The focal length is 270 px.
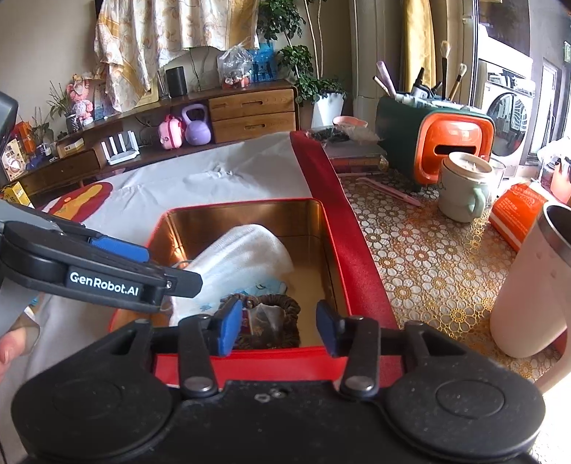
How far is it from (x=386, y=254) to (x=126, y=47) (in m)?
1.893

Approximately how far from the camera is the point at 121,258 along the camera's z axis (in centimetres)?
11.7

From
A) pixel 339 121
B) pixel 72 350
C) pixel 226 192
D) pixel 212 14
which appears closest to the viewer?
pixel 72 350

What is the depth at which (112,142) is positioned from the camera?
1525 mm

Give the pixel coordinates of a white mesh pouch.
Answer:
(246, 256)

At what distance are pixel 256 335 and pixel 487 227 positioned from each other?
361mm

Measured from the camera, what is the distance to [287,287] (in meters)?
0.271

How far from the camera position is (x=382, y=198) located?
0.396 m

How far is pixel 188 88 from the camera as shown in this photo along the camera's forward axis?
159.9 centimetres

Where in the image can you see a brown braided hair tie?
(286, 307)

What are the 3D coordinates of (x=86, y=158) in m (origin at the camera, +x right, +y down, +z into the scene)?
(-1.321, -0.504, 1.422)

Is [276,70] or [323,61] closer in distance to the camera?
[323,61]

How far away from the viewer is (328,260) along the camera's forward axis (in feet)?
0.817

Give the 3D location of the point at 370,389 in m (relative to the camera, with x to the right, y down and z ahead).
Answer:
(0.021, 0.038, 0.056)

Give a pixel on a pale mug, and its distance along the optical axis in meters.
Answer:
(465,186), 0.296 meters

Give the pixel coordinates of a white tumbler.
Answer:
(534, 285)

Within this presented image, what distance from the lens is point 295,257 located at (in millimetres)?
305

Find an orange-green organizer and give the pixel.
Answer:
(435, 138)

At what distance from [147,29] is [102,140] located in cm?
80.2

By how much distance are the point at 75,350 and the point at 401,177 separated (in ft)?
1.755

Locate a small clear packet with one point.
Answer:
[264, 316]

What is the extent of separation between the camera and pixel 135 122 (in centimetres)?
158.0

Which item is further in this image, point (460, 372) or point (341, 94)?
point (341, 94)
